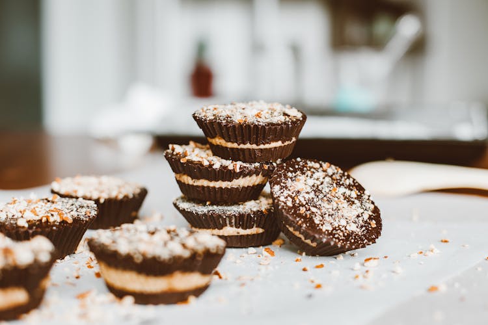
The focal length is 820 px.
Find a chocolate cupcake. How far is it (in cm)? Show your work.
Pixel: (155, 261)
Edge pixels: (95, 256), (216, 265)
Span in pixels = sqrt((216 - 95)**2 + (265 - 256)**2) = 121 px
Real span ~ 4.5 cm
Distance = focal length * real span / span in pixels = 820 * 4.5 / 121 = 30.5 cm
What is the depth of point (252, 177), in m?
0.365
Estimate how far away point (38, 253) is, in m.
0.293
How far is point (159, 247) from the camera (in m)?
0.305
